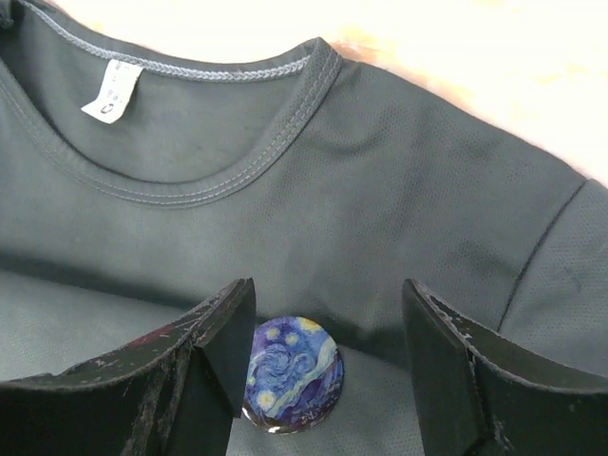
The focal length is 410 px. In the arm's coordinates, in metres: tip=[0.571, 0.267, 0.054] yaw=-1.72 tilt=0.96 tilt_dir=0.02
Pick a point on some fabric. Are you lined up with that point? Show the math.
Fabric: pixel (287, 171)
Where the gripper would land if it went straight down: (337, 284)
Error right in the image ≈ -0.021 m
Error up in the image ≈ 0.047 m
Image right, in the arm's axes = (cos(yaw), sin(yaw)) = (cos(-1.72), sin(-1.72)) = (-0.149, -0.989)
Image up, in the arm's axes = (-sin(yaw), cos(yaw)) = (0.989, -0.149)
Move = error right * image right + error up * image up = -0.021 * (-0.149, -0.989) + 0.047 * (0.989, -0.149) = (0.050, 0.014) m
Goal = tip + move = (0.571, 0.267) + (0.050, 0.014) = (0.621, 0.281) m
Distance to move = sqrt(0.050^2 + 0.014^2) = 0.052 m
Lined up (within 0.02 m)? 0.052 >= 0.02, so no
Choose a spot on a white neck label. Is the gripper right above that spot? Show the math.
White neck label: pixel (105, 108)
Where the gripper would land if it went straight down: (337, 284)
Error right in the image ≈ -0.110 m
Error up in the image ≈ 0.081 m
Image right, in the arm's axes = (cos(yaw), sin(yaw)) = (cos(-1.72), sin(-1.72)) = (-0.149, -0.989)
Image up, in the arm's axes = (-sin(yaw), cos(yaw)) = (0.989, -0.149)
Move = error right * image right + error up * image up = -0.110 * (-0.149, -0.989) + 0.081 * (0.989, -0.149) = (0.096, 0.097) m
Goal = tip + move = (0.571, 0.267) + (0.096, 0.097) = (0.667, 0.364) m
Distance to move = sqrt(0.096^2 + 0.097^2) = 0.136 m
Lined up (within 0.02 m)? 0.136 >= 0.02, so no
